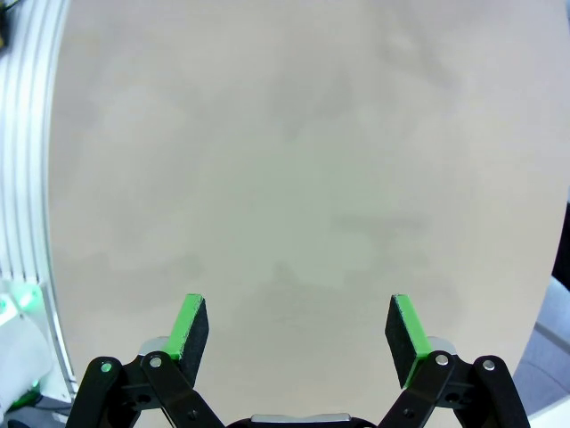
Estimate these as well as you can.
1. Between the aluminium rail near (27, 178) and the spot at (387, 161), which is nearer the lens?
[A] the spot at (387, 161) [B] the aluminium rail near (27, 178)
A
2. Order the spot at (232, 36) and the spot at (356, 248) by distance to the camera: which is closest?
[A] the spot at (356, 248) [B] the spot at (232, 36)
B
3. What distance separates the spot at (214, 138) from the camera?
[A] 25.1 cm [B] 12.9 cm [C] 6.7 cm [D] 48.6 cm
A
4. How far does the spot at (101, 302) lie from the point of view of this shot?
[A] 26.9 cm [B] 58.3 cm
A
